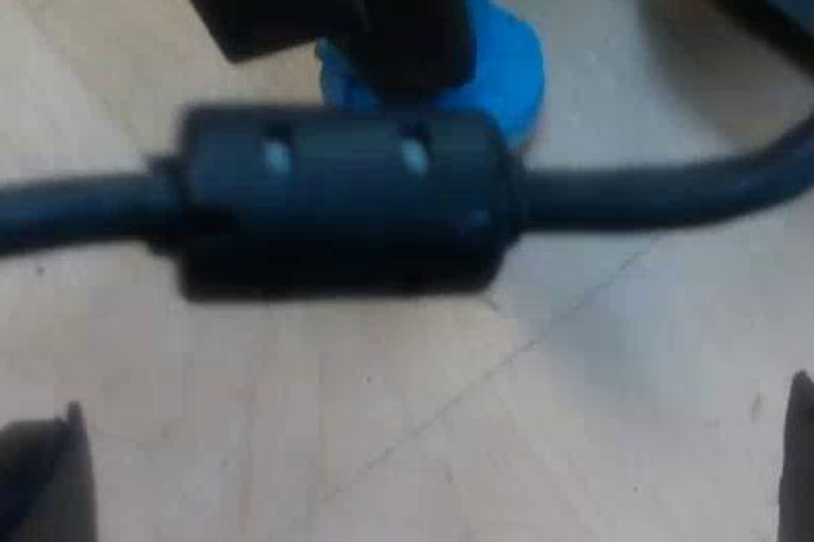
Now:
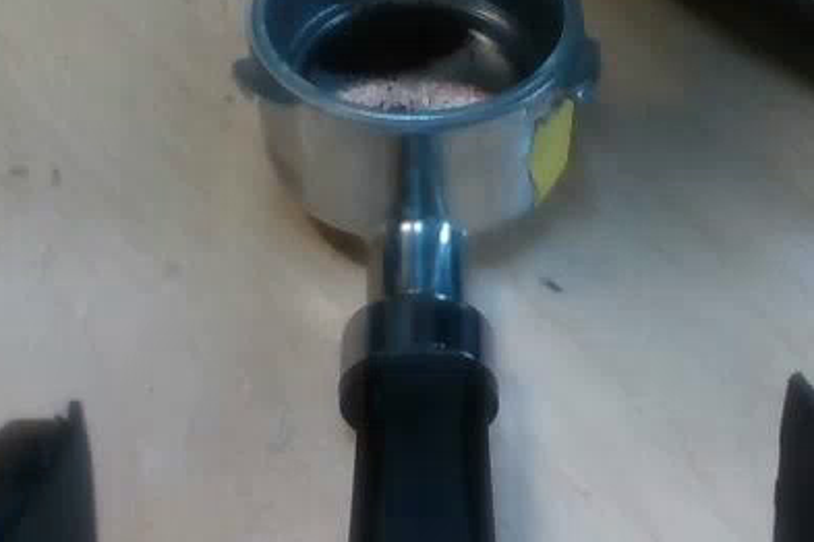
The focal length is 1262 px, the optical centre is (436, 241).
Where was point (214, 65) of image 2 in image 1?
hidden
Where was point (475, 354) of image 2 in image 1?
out of view
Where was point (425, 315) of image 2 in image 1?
out of view
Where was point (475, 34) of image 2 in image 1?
out of view
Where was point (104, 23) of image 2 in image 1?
[671, 441]
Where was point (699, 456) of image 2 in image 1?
out of view
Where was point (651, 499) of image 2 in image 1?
out of view
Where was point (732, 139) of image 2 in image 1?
out of view
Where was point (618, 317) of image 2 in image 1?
out of view
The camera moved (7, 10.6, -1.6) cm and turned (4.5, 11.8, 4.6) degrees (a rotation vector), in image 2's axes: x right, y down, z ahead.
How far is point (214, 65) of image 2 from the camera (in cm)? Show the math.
In image 1: hidden, so can't triangulate
Depth ≈ 26.8 cm
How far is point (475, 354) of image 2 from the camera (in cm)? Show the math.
In image 1: out of view, so can't triangulate
Depth ≈ 20.5 cm
